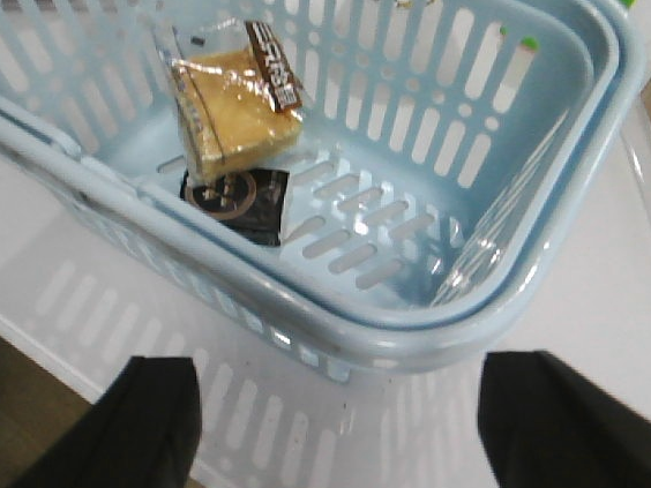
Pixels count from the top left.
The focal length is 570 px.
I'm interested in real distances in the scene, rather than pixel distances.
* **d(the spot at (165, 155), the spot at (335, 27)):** 16.2 centimeters.
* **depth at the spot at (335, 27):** 37.2 centimeters.
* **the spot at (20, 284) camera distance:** 38.9 centimeters.
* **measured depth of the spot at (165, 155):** 43.8 centimeters.
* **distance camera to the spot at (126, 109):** 41.8 centimeters.
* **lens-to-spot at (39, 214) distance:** 41.6 centimeters.
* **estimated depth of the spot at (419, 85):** 36.6 centimeters.
